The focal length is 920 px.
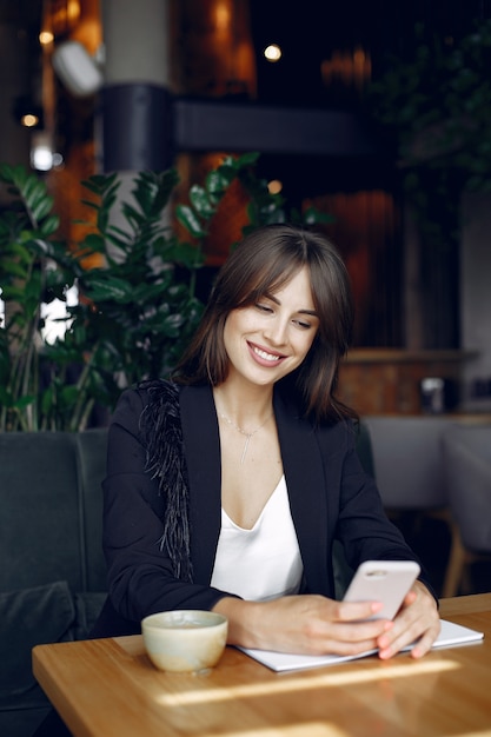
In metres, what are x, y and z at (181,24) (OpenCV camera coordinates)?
(-0.53, -2.89, 7.72)

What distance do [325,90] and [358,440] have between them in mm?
6180

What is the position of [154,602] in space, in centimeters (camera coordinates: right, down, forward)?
(-14, 36, 140)

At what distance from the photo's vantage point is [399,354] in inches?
296

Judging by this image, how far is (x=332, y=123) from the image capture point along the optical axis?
6.46 m

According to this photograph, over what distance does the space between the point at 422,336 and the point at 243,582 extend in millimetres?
6634

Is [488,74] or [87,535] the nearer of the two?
[87,535]

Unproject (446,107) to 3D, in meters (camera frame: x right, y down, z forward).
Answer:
(1.31, -1.70, 5.99)

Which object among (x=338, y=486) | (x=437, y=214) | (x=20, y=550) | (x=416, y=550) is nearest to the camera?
(x=338, y=486)

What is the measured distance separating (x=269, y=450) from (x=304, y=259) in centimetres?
40

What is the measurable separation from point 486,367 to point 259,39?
3.53m

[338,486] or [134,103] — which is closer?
[338,486]

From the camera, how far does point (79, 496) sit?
2.29 metres

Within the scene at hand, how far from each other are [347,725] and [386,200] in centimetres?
746

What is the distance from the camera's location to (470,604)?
1.58 meters

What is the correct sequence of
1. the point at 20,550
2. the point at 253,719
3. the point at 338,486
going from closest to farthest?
the point at 253,719 → the point at 338,486 → the point at 20,550

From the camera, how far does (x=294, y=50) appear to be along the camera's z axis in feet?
26.7

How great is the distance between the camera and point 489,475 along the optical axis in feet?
12.6

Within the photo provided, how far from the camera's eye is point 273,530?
68.7 inches

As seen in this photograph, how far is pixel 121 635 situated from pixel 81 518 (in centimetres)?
68

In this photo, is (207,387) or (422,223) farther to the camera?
(422,223)

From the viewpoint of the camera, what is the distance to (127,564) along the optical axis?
4.91ft

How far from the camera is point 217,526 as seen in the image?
1.67m
